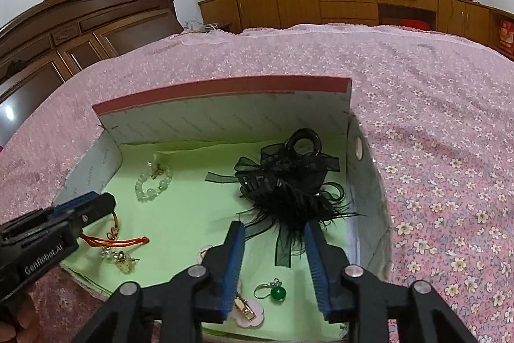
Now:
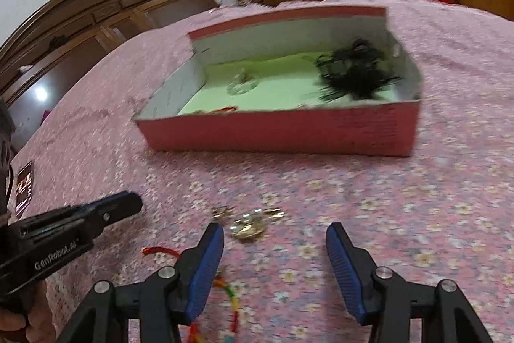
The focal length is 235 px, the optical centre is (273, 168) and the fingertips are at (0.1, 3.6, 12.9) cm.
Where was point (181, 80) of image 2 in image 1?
[90, 165]
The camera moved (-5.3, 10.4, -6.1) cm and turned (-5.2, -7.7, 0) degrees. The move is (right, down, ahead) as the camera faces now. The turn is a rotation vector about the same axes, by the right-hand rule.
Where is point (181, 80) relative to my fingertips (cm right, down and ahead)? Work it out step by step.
In image 1: (90, 165)
Lens distortion: too large to triangulate
Depth by eye ≈ 29.1 cm
Right of the camera ≈ -12.7 cm
Down from the camera ≈ -12.2 cm
From the fingertips = (right, down, depth) − fingertips = (-12.7, -12.2, 29.1) − (0.1, 3.6, 12.9) = (-12.8, -15.8, 16.2) cm
Between the fingers? no
